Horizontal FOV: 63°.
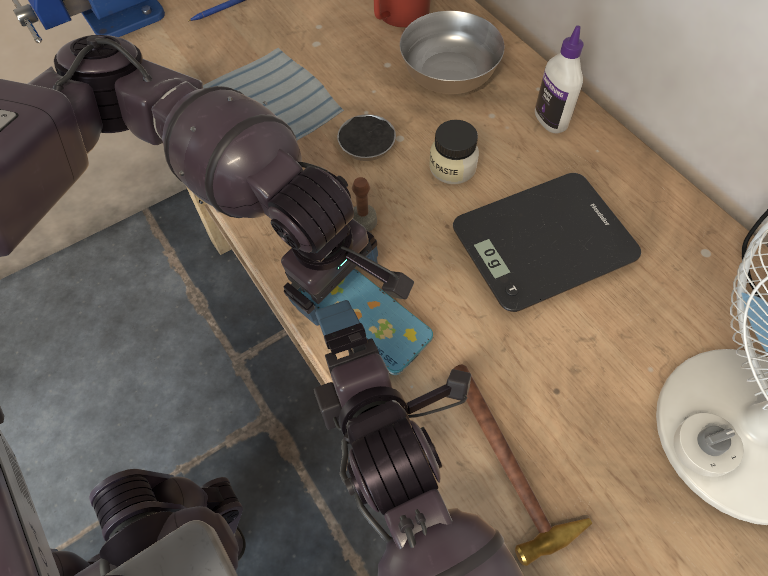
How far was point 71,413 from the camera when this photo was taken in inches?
66.56

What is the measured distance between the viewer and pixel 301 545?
1.51 m

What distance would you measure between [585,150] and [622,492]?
1.706 feet

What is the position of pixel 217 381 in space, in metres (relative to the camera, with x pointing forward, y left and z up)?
(1.729, 0.463, -0.260)

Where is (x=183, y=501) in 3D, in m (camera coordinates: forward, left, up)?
(1.140, 0.368, -0.392)

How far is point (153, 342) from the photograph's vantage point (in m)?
1.79

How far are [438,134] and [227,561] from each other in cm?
72.0

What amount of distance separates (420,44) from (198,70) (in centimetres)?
38.7

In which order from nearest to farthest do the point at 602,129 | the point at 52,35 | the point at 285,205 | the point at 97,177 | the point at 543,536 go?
the point at 285,205 < the point at 543,536 < the point at 602,129 < the point at 52,35 < the point at 97,177

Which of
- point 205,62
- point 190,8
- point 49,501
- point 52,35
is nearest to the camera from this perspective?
point 205,62

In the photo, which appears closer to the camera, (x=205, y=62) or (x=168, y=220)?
(x=205, y=62)

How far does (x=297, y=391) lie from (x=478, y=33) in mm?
1049

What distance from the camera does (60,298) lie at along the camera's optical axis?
1871mm

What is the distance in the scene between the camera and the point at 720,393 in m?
0.74

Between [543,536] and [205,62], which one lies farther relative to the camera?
[205,62]

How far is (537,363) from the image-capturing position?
0.80 m

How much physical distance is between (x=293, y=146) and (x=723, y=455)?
23.14 inches

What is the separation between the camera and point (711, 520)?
0.70m

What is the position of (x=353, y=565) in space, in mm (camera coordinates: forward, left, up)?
(1489, 73, -665)

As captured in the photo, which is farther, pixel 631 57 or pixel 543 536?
pixel 631 57

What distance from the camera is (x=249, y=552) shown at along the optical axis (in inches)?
59.35

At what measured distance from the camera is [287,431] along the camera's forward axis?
5.430 feet

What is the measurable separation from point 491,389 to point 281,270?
1.084 feet
